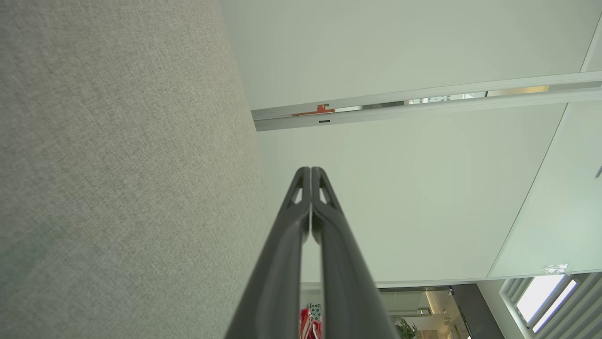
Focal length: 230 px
Query: Is the distance from the camera to the spot at [372, 74] greater than the distance to the spot at [147, 38]? Reply YES or NO.
Result: YES
Query: I want to know how far the spot at [248, 226] is from the camera. Use mm.
Result: about 341 mm
Query: How far away from the viewer does the spot at [87, 53] sit? Use mm.
Result: about 136 mm
Query: how far the spot at [248, 226] from the spot at [87, 53]
Use mm.
Result: about 268 mm
